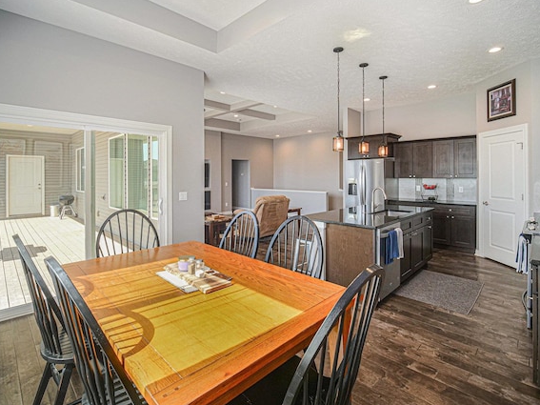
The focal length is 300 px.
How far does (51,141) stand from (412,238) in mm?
4361

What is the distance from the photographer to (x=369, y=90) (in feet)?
17.3

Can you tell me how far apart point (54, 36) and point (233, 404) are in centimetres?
362

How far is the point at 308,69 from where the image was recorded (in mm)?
4227

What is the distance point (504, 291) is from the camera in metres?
3.56

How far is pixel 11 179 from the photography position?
9.58 ft

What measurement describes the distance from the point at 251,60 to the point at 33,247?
3263 mm

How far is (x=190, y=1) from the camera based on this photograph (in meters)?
2.98

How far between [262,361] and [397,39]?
3691mm

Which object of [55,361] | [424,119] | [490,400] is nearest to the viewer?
[55,361]

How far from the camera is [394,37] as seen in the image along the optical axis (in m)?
3.35

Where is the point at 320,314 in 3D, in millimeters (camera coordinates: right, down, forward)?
(223, 496, 1302)

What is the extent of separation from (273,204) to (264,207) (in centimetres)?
26

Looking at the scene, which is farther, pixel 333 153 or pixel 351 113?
pixel 333 153

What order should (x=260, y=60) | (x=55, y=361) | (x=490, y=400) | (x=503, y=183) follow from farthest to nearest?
(x=503, y=183) → (x=260, y=60) → (x=490, y=400) → (x=55, y=361)

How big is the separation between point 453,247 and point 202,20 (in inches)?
221

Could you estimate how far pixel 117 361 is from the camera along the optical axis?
3.43 ft

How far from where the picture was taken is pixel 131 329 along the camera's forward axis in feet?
3.92

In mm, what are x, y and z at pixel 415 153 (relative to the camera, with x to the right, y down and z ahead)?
(3021, -1003, 6167)

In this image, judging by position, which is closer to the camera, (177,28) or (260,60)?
(177,28)

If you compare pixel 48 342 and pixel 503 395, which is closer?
pixel 48 342

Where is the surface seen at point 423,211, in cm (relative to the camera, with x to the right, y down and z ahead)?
(217, 12, 420)

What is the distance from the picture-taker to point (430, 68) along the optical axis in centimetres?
427
